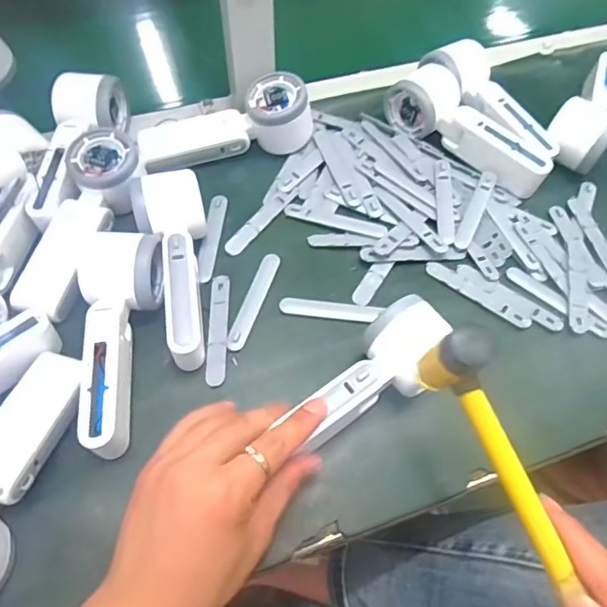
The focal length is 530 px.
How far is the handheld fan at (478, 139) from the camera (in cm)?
50.7
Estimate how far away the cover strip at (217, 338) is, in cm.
41.9
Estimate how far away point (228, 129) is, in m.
0.471
